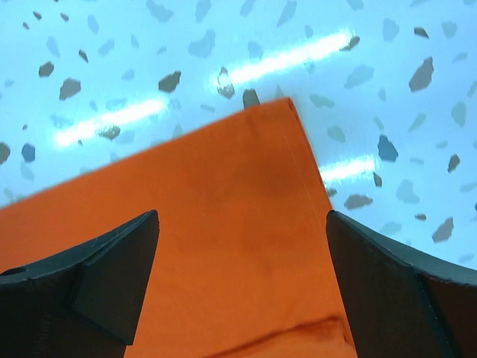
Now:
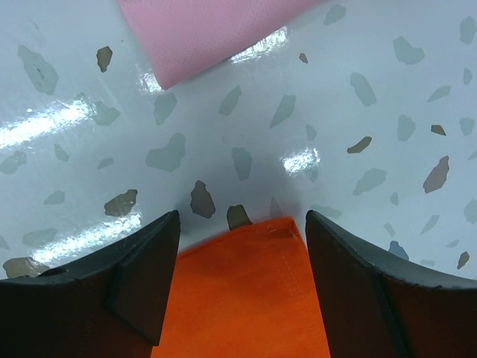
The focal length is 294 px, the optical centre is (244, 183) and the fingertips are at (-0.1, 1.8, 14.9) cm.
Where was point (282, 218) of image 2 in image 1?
[285, 102]
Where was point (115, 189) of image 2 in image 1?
[166, 70]
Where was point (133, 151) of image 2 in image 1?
[179, 42]
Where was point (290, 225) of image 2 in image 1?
[289, 105]
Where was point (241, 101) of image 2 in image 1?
[257, 4]
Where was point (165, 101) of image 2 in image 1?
[203, 4]
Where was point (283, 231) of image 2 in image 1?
[284, 111]
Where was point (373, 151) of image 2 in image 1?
[361, 49]
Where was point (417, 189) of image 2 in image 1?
[403, 86]
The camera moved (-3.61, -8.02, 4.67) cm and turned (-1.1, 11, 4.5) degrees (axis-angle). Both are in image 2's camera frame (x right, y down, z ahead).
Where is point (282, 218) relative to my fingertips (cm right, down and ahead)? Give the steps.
Match in image 1: (285, 102)
Lens distortion: small
Corrected for the turn = (285, 102) rotated by (1.1, -11, -4.5) degrees = (222, 96)
Parallax in y = 96 - 218 = -122 px
Pixels from centre = 96 - 183 = -87 px
Depth = (focal length * move down - pixels from centre * move ahead) / parallax = (294 * (-8.02) - (-87) * 4.67) / (-122) = (-2357.88 - (-406.29)) / (-122) = -1951.59 / (-122) = 16.0 cm
Right of the camera = (x - centre x) * depth / focal length = (282 - 244) * 16.0 / 294 = 2.1 cm
Down from the camera = (y - centre y) * depth / focal length = (218 - 183) * 16.0 / 294 = 1.9 cm
Offset = (right, down, depth) - fingertips = (2.1, 1.9, 16.0) - (-0.1, 1.8, 14.9) = (2.2, 0.1, 1.1) cm
Between the fingers? maybe
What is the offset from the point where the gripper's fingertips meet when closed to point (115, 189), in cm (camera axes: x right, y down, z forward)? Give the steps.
Match in image 1: (166, 70)
Lens distortion: small
Corrected for the turn = (166, 70) rotated by (1.1, -11, -4.5) degrees = (91, 64)
Parallax in y = 64 - 189 = -125 px
Pixels from centre = 64 - 183 = -119 px
Depth = (focal length * move down - pixels from centre * move ahead) / parallax = (294 * (-8.02) - (-119) * 4.67) / (-125) = (-2357.88 - (-555.73)) / (-125) = -1802.15 / (-125) = 14.4 cm
Right of the camera = (x - centre x) * depth / focal length = (115 - 244) * 14.4 / 294 = -6.3 cm
Down from the camera = (y - centre y) * depth / focal length = (189 - 183) * 14.4 / 294 = 0.3 cm
Offset = (right, down, depth) - fingertips = (-6.3, 0.3, 14.4) - (-0.1, 1.8, 14.9) = (-6.2, -1.5, -0.5) cm
Between the fingers? no
